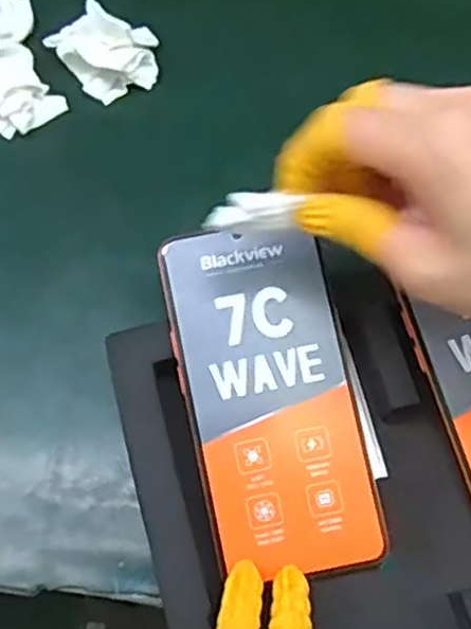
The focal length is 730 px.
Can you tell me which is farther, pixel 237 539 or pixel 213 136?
pixel 213 136

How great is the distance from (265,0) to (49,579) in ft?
1.147

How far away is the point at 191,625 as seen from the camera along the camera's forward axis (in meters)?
0.301

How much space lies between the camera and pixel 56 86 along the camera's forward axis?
42.8 cm

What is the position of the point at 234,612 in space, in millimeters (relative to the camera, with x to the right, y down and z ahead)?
(0, 120, 290)

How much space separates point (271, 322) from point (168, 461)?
0.258ft

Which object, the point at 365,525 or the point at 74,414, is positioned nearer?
the point at 365,525

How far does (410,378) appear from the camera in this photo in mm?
340

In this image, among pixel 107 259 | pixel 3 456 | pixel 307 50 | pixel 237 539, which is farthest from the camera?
pixel 307 50

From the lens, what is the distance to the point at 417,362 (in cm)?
34.2

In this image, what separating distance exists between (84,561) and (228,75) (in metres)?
0.289

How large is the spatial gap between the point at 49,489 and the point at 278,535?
0.373ft

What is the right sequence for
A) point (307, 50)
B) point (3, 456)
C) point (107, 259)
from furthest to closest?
point (307, 50) > point (107, 259) > point (3, 456)

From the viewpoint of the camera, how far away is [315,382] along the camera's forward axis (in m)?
0.335

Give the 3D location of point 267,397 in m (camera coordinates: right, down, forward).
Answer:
(0.014, 0.038, 0.333)

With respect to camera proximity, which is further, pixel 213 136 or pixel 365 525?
pixel 213 136

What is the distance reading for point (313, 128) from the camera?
27.1 cm

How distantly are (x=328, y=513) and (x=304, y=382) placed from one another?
59 mm

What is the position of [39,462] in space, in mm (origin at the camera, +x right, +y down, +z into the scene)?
(-97, 73, 355)

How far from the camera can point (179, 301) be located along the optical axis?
0.339 m

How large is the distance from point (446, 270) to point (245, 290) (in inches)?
4.37

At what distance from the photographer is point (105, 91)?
432mm

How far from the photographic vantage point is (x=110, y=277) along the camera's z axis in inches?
15.77
